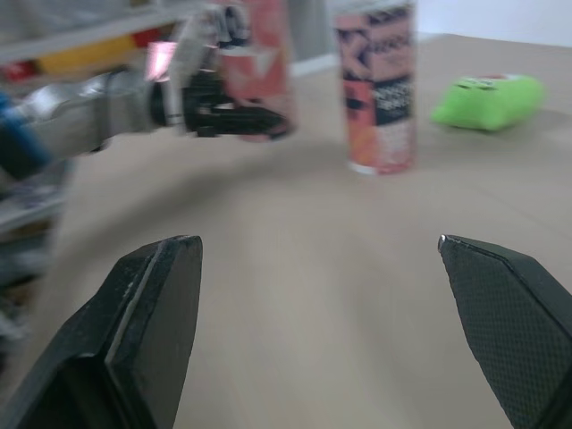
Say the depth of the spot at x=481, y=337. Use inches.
3.2in
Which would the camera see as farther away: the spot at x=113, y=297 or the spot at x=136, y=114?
the spot at x=136, y=114
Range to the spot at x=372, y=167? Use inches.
13.0in
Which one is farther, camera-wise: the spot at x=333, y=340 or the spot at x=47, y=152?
the spot at x=47, y=152
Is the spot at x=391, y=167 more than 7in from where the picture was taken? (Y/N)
Y
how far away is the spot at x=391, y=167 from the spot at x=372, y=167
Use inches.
0.7in
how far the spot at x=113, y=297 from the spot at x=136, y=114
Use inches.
12.5in
